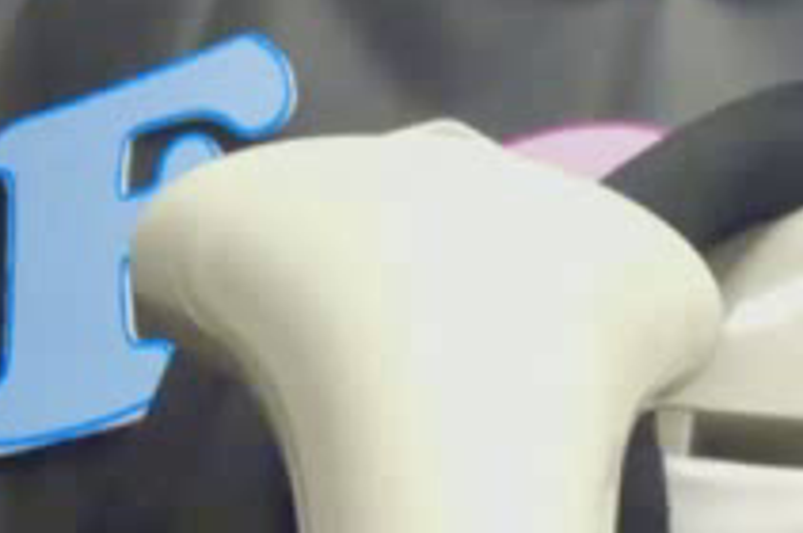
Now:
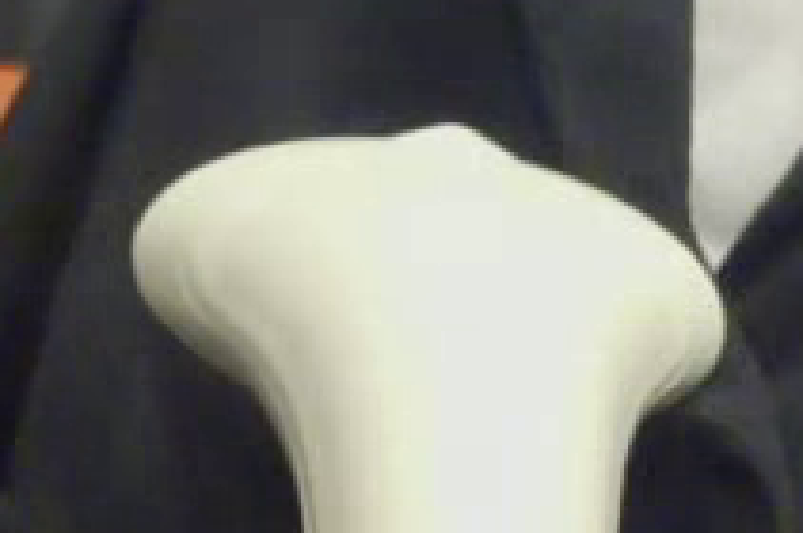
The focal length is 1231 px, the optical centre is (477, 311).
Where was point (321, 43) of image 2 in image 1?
out of view
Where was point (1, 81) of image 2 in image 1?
out of view
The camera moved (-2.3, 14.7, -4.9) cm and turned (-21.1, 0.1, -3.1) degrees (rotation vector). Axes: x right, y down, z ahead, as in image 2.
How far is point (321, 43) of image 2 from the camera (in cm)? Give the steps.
Match in image 1: out of view, so can't triangulate
Depth ≈ 27.8 cm
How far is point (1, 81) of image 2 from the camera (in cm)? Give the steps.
Match in image 1: out of view, so can't triangulate
Depth ≈ 78.0 cm
